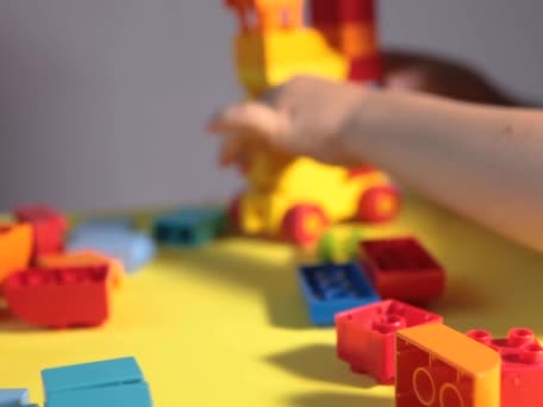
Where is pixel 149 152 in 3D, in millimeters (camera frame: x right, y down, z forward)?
(-181, -75, 1246)

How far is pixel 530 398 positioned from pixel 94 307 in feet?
0.93

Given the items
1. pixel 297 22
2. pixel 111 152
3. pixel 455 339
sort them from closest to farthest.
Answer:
pixel 455 339 → pixel 297 22 → pixel 111 152

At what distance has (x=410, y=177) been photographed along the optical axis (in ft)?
2.00

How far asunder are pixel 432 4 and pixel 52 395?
850mm

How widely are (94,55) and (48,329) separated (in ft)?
2.41

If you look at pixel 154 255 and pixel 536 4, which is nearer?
pixel 154 255

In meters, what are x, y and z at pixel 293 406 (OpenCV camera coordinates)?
(0.01, 0.10, 0.43)

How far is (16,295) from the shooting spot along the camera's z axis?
0.55 m

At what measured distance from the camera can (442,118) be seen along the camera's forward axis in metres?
0.59

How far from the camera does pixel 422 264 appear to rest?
60cm

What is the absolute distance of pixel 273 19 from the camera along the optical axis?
28.6 inches

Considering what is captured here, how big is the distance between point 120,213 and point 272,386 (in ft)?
1.46

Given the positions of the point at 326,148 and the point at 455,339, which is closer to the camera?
the point at 455,339

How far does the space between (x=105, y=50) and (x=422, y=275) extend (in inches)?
30.6

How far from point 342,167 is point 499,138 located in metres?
0.16

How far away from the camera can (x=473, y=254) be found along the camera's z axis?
68cm

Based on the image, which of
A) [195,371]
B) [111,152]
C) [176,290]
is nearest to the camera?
[195,371]

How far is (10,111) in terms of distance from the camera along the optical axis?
126 cm

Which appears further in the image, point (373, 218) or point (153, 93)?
point (153, 93)

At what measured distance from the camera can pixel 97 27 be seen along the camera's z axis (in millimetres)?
1208

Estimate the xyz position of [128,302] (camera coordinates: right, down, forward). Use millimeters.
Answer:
(-103, 72, 605)

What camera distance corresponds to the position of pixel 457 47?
111cm
